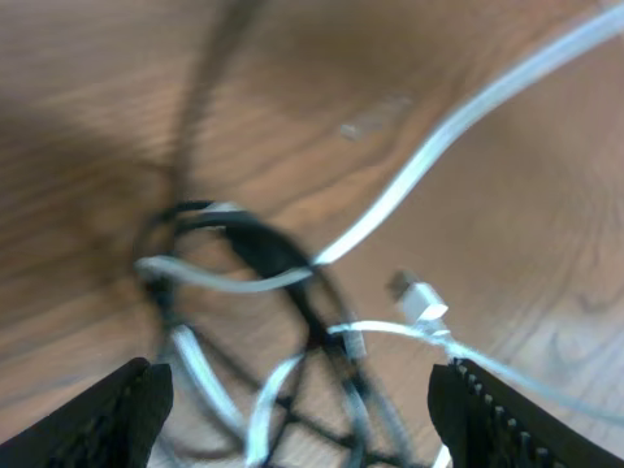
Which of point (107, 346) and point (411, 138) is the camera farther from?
point (411, 138)
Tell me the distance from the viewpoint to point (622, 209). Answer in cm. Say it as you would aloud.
forty-seven centimetres
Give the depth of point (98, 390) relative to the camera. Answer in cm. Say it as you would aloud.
seven centimetres
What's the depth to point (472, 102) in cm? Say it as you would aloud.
thirty-nine centimetres
